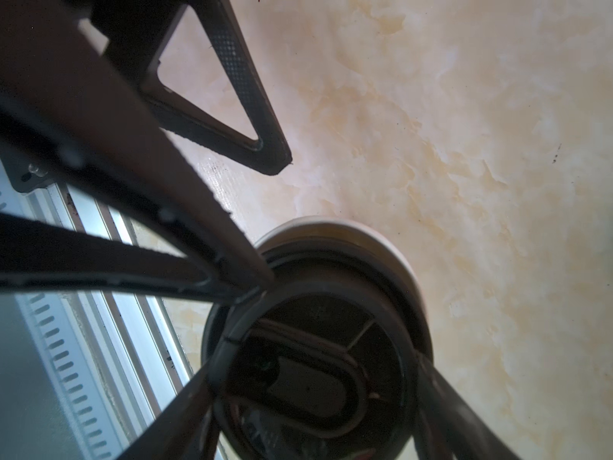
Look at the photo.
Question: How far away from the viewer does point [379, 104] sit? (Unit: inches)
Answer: 8.0 in

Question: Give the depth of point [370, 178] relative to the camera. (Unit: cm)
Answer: 20.8 cm

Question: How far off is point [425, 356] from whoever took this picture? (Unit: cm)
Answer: 9.3 cm

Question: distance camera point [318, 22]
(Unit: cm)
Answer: 20.4 cm

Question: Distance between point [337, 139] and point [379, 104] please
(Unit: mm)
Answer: 42 mm

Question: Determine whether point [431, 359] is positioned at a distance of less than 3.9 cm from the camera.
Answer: no

